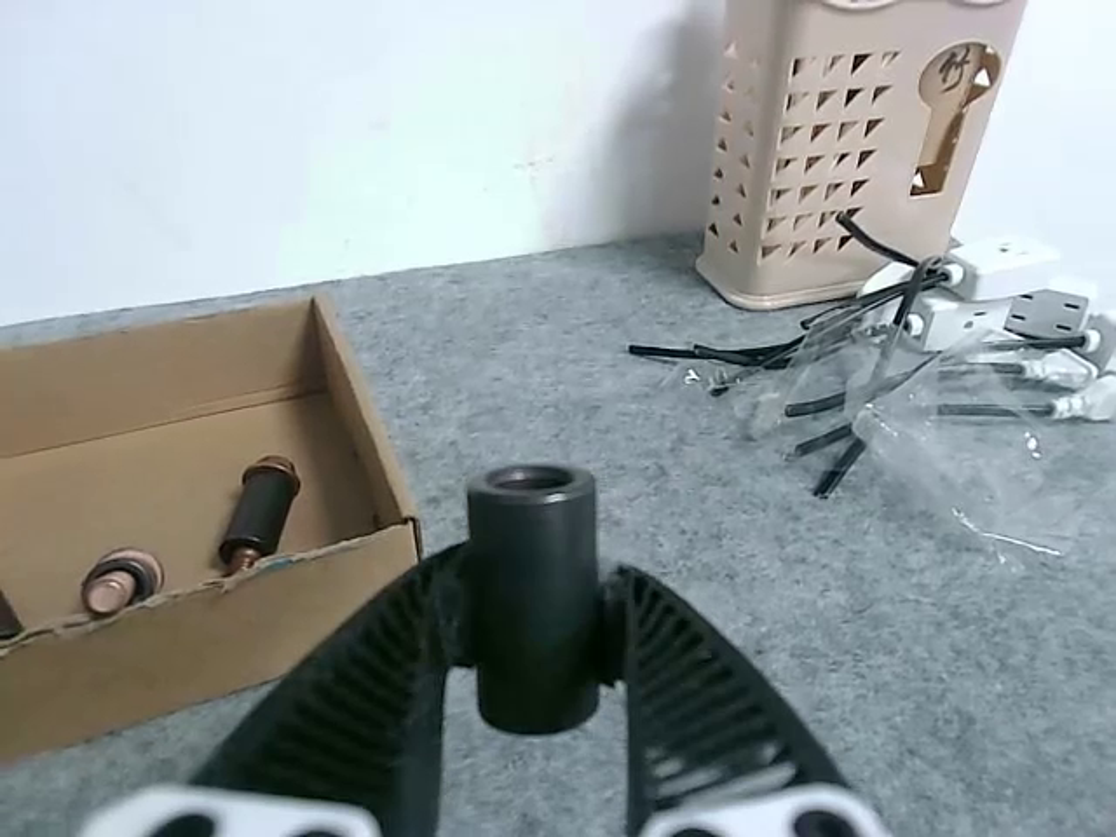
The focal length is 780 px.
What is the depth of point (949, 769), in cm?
23.3
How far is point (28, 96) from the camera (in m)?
0.397
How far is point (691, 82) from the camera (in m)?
0.507
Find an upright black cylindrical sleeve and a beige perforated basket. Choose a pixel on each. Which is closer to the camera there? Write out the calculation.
Upright black cylindrical sleeve: pixel (532, 543), depth ~ 11.3 cm
Beige perforated basket: pixel (855, 140), depth ~ 41.2 cm
Compare the depths: 11.3 < 41.2
Closer to the camera: upright black cylindrical sleeve
